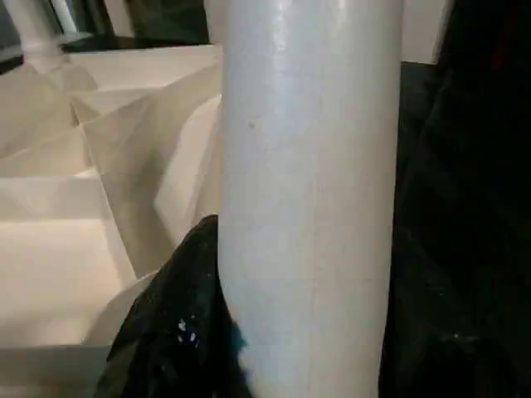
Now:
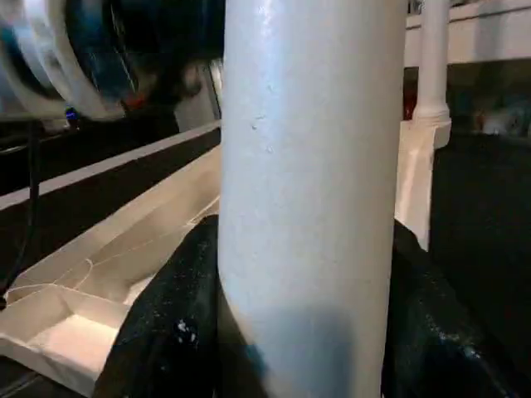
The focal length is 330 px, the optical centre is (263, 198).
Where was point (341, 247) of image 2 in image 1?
moved
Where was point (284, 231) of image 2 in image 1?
moved
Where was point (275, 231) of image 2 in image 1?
moved
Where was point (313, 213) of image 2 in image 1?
moved
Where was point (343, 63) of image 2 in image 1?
moved
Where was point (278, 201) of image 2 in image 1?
moved
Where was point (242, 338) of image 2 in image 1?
moved
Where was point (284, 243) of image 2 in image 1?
moved
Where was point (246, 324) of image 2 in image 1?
moved
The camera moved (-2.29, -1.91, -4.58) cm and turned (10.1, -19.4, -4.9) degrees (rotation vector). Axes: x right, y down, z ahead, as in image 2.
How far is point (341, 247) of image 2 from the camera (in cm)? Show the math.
Same point in image 1: it moved, so can't triangulate
Depth ≈ 6.4 cm
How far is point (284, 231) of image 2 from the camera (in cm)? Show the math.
Same point in image 1: it moved, so can't triangulate
Depth ≈ 6.4 cm
